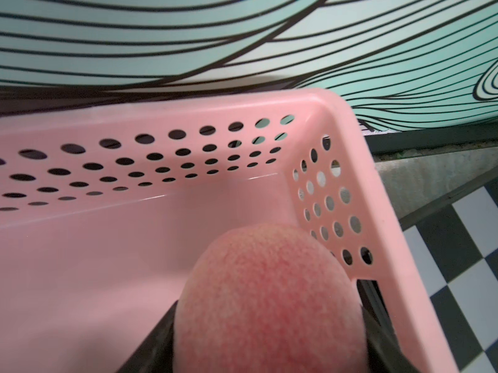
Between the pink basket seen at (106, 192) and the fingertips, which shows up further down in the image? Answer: The fingertips
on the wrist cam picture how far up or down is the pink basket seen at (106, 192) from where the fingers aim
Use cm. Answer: 2.7 cm up
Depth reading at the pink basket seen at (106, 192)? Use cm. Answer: Approx. 13.3 cm
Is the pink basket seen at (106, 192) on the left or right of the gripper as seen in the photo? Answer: Left
